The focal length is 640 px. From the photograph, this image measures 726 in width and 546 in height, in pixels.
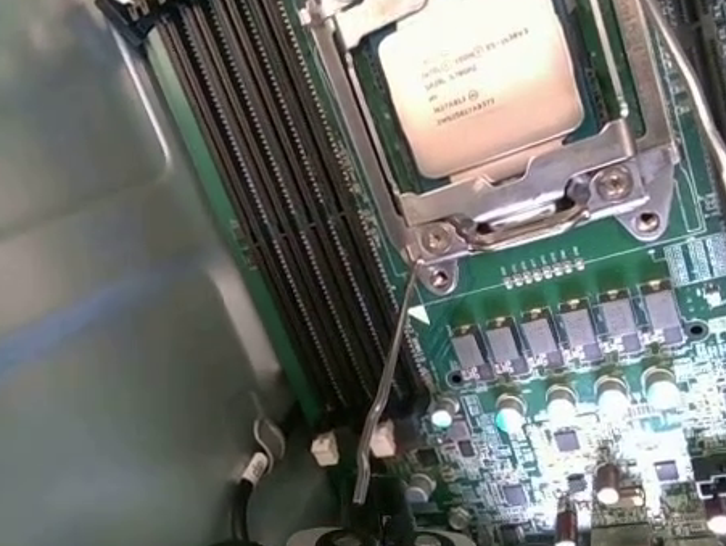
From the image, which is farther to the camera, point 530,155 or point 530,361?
point 530,361

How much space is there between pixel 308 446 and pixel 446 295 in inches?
2.97

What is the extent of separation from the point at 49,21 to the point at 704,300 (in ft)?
0.61

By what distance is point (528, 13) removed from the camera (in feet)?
0.50

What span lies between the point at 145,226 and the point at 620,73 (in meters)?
0.13

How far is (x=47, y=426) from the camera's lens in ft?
0.44

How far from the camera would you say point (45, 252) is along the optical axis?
5.75 inches

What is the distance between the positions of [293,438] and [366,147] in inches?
3.94

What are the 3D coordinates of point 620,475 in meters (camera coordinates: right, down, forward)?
(0.077, 0.060, 0.188)

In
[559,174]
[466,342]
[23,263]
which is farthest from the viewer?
[466,342]

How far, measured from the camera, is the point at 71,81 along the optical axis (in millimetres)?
168

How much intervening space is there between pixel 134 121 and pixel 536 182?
4.54 inches

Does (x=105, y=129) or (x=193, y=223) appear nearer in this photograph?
(x=105, y=129)

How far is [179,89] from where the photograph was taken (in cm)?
19.2

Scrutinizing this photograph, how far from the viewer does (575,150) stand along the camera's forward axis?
157mm

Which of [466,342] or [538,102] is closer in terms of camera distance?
[538,102]

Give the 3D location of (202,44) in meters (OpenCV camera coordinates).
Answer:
(-0.046, -0.065, 0.184)

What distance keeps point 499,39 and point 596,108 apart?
1.11 inches

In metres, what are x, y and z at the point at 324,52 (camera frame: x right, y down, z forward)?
(-0.011, -0.059, 0.174)

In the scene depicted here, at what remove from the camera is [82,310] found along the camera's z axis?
152 mm

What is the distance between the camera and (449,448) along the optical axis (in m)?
0.20

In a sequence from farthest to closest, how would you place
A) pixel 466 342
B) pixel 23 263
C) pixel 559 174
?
pixel 466 342, pixel 559 174, pixel 23 263

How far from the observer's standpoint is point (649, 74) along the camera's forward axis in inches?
6.02
